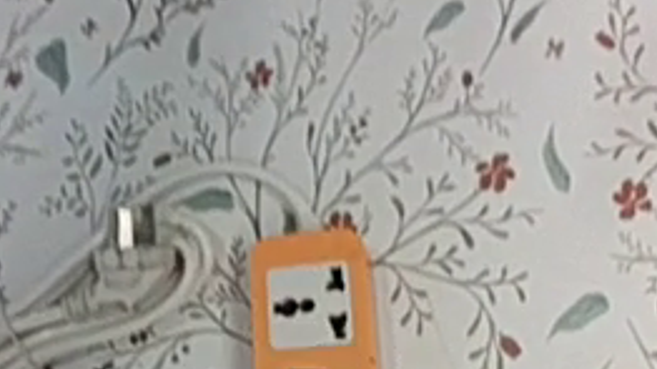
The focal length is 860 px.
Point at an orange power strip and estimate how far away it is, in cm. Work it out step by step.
Pixel: (312, 277)
Edges: (255, 313), (375, 310)
Apparent span = sqrt((375 - 255)**2 + (313 - 310)**2) = 120 px
True span ~ 4.9 cm
Depth = focal length * true span / apparent span = 860 * 4.9 / 120 = 35.1 cm
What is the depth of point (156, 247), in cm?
36.5
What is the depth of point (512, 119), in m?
0.376
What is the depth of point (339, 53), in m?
0.404
